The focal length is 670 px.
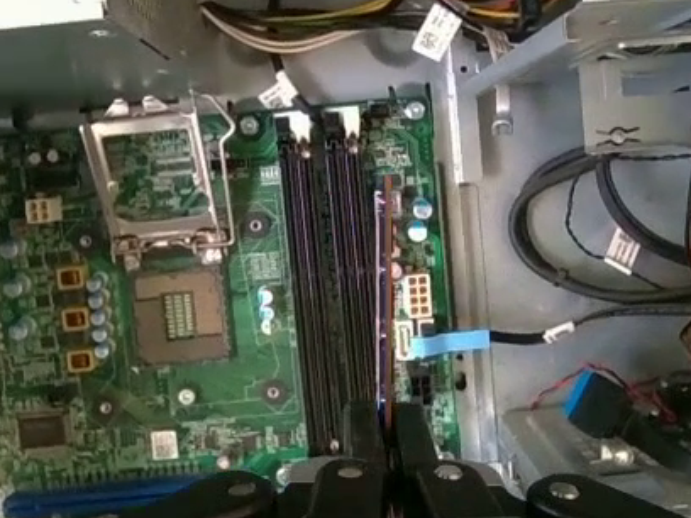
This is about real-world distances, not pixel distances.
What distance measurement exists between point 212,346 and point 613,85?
0.649 ft

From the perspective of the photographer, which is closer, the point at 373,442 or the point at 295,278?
the point at 373,442

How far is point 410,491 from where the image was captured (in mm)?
120

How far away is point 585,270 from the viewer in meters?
0.32

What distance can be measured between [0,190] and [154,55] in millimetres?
138

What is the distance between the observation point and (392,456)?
142 millimetres

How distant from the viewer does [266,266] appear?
0.30 meters

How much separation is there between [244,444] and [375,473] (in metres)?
0.20

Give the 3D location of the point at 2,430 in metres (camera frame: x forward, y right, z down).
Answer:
(0.303, -0.154, 0.077)

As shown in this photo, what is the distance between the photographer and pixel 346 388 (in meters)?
0.30

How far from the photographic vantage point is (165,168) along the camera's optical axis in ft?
0.95

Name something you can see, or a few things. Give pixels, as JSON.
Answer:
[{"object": "ram", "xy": [385, 312]}]

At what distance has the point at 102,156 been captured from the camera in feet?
0.89

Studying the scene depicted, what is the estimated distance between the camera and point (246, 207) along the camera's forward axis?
294mm

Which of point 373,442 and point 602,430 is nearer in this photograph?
point 373,442

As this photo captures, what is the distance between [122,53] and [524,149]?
191 millimetres

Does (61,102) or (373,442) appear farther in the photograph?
(61,102)

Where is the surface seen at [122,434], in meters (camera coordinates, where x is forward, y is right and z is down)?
(0.305, -0.100, 0.079)
